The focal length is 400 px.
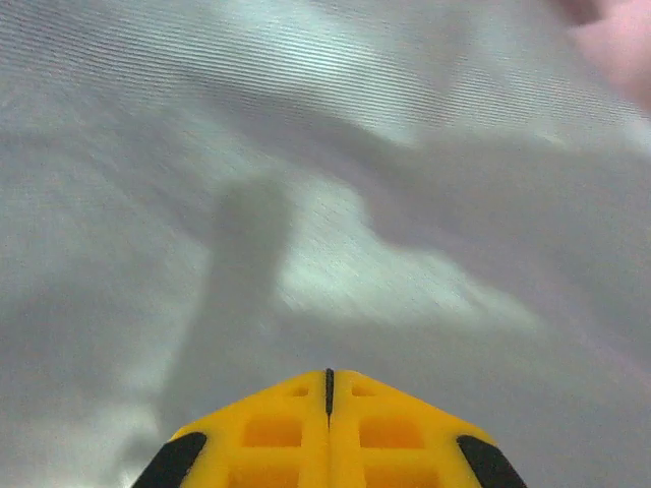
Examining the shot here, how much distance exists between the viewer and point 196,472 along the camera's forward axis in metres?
0.054

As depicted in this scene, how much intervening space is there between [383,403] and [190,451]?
34 millimetres

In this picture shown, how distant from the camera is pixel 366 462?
0.187 ft

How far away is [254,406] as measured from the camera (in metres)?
0.073

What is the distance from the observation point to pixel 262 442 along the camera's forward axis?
7.2 cm

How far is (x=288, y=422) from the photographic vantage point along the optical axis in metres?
0.071

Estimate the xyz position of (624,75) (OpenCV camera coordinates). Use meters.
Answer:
(0.256, -0.144, 0.339)

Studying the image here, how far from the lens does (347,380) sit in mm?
84

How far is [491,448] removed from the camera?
0.060 metres

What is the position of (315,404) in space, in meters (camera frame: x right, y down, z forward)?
(-0.002, 0.030, 0.074)

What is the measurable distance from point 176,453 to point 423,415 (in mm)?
41

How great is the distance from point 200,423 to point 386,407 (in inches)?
1.28

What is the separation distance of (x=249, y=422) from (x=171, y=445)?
0.014 meters

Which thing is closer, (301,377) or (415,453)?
(415,453)

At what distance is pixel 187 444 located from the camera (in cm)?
6.1

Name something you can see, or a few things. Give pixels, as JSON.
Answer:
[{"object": "aqua cloth", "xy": [336, 254]}]
